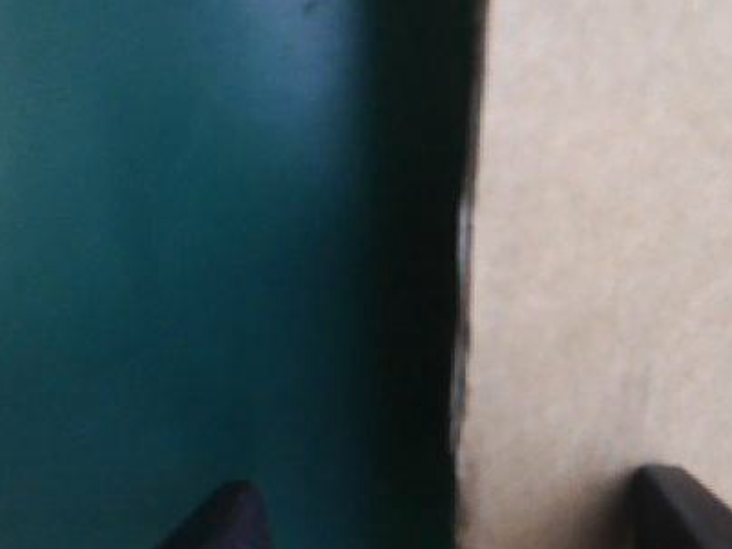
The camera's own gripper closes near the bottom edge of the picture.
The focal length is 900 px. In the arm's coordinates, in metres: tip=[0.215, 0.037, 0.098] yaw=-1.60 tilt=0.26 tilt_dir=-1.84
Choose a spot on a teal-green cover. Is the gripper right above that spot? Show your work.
Teal-green cover: at (88, 276)
Going straight down, the gripper lands at: (455, 540)
Offset right in the image: about -0.043 m
Offset up in the image: about 0.032 m
Image right, in the arm's axes = (cos(yaw), sin(yaw)) = (cos(-1.60), sin(-1.60)) = (-0.029, -1.000)
Image up, in the arm's axes = (-sin(yaw), cos(yaw)) = (1.000, -0.029)
Move = offset right * image right + offset up * image up = -0.043 * (-0.029, -1.000) + 0.032 * (1.000, -0.029) = (0.033, 0.042) m
Goal = tip + move = (0.215, 0.037) + (0.033, 0.042) = (0.248, 0.079) m
Distance to move = sqrt(0.033^2 + 0.042^2) = 0.053 m
Lined up (within 0.02 m)? 0.053 >= 0.02, so no
